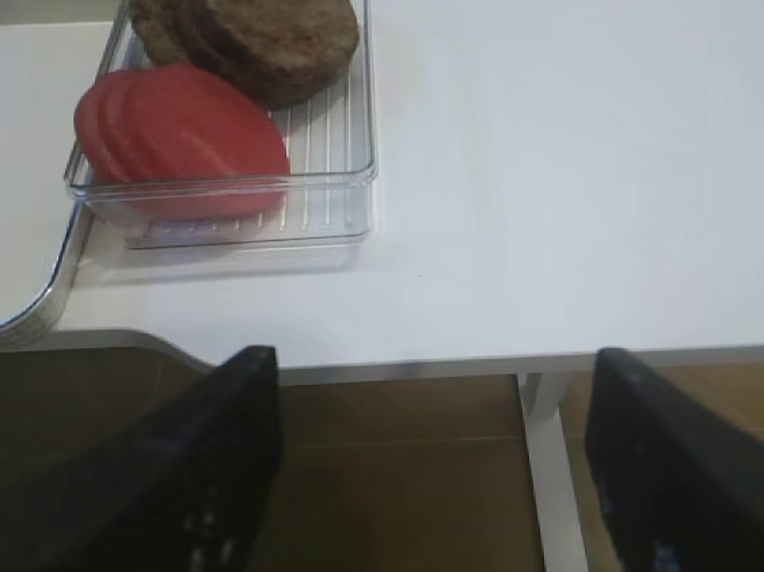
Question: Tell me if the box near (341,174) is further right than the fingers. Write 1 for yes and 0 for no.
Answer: 0

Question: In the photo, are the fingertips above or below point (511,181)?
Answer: Below.

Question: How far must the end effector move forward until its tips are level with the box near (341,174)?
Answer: 0.201 meters.

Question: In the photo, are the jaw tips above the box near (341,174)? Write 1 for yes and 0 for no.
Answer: 0.

